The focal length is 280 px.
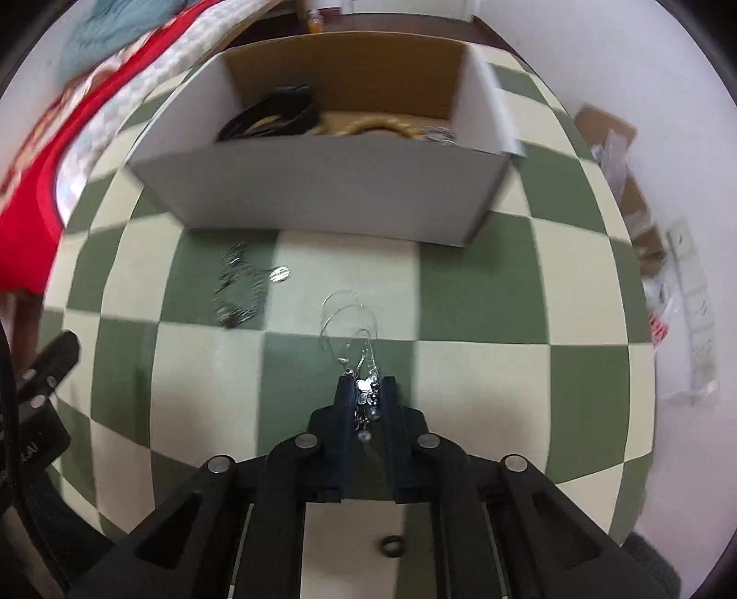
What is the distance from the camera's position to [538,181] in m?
0.160

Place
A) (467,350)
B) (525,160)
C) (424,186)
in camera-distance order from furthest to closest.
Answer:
(525,160) → (467,350) → (424,186)

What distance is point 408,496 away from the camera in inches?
2.36

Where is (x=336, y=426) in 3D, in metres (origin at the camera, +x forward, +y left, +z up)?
(0.081, 0.009, -0.034)

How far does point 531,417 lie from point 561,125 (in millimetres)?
265

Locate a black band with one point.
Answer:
(271, 117)

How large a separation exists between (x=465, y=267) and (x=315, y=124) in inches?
5.65

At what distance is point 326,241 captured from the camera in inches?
5.92

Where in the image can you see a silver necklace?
(352, 331)

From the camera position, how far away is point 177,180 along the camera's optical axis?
11.0 centimetres

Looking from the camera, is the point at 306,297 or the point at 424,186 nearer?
the point at 424,186

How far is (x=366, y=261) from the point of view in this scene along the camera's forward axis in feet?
0.482

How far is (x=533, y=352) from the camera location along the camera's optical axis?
0.430 ft

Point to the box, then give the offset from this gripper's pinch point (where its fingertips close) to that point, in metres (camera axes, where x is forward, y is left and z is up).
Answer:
(331, 184), offset (-0.015, 0.016, 0.092)

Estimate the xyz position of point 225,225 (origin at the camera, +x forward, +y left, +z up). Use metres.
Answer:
(0.154, 0.086, 0.054)

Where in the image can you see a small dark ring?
[391, 547]

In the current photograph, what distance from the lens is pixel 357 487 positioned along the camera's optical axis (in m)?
0.118

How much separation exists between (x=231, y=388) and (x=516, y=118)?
0.970 feet

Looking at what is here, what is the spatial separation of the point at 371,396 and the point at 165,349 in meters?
0.124

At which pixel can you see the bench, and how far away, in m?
[483, 391], 0.127 m

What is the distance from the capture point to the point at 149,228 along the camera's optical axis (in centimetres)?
16.1
